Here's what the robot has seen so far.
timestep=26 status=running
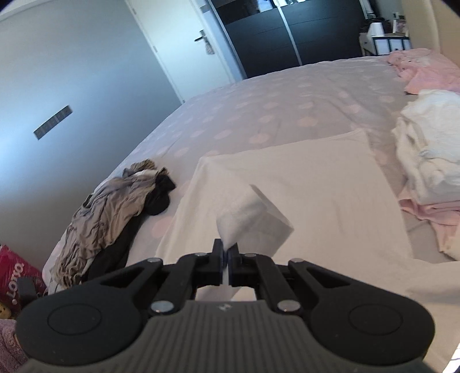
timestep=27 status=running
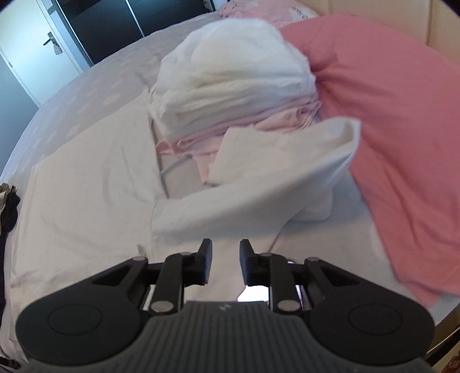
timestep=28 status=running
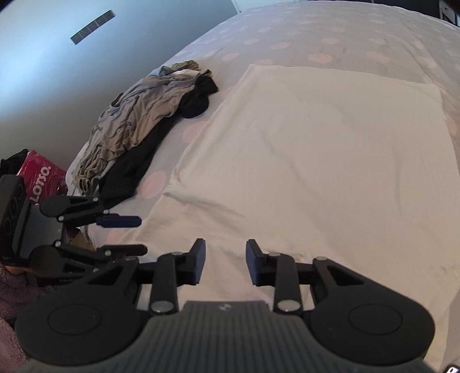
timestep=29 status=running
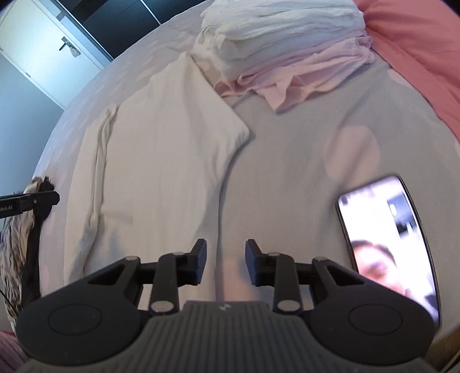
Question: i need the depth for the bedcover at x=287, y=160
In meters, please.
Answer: It's roughly 0.22 m from the lens.

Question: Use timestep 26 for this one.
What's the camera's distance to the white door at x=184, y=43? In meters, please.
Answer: 2.16 m, roughly.

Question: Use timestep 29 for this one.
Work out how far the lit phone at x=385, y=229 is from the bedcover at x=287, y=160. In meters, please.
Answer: About 0.12 m apart.

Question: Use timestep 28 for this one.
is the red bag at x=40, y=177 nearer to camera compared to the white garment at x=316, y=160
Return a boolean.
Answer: false

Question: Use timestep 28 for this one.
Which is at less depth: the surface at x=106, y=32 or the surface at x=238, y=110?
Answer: The nearer one is the surface at x=238, y=110.

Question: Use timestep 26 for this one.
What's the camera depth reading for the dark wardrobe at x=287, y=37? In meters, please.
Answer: The camera is 1.81 m from the dark wardrobe at x=287, y=37.

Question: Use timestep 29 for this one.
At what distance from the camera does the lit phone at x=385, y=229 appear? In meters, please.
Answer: 0.14 m or so.

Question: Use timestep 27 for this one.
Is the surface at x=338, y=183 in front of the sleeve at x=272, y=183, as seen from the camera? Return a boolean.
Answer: false

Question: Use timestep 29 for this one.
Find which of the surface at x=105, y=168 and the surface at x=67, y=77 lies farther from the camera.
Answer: It's the surface at x=67, y=77.

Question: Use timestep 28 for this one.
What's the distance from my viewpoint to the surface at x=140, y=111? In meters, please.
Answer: It's about 0.52 m away.

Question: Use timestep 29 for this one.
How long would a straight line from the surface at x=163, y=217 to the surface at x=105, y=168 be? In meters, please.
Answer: That's roughly 0.23 m.

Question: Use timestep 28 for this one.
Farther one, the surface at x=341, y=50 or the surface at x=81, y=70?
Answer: The surface at x=81, y=70, by depth.

